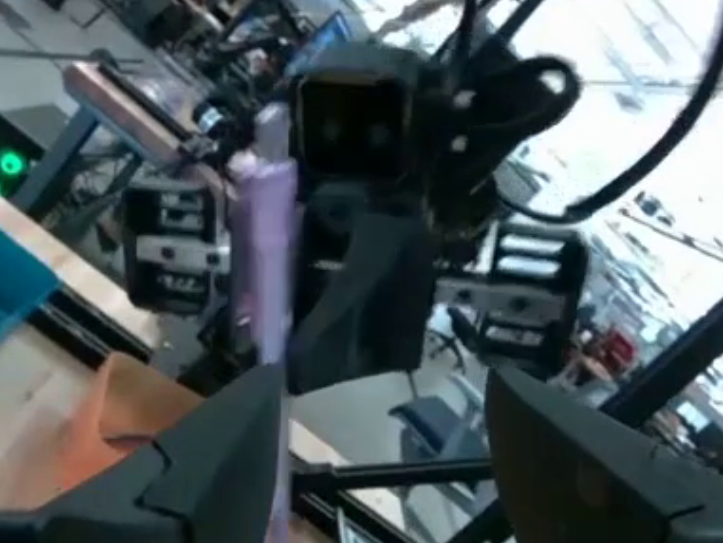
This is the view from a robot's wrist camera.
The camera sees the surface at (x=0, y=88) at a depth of 11.1 feet.
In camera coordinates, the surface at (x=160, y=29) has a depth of 16.8 feet.
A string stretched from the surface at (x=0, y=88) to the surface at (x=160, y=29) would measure 6.6 feet.
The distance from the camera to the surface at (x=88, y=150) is 5.4 feet.
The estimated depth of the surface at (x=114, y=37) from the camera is 17.6 feet.
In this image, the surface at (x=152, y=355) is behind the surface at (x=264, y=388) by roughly 1.9 feet.
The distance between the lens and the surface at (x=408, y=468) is 2.2 feet.
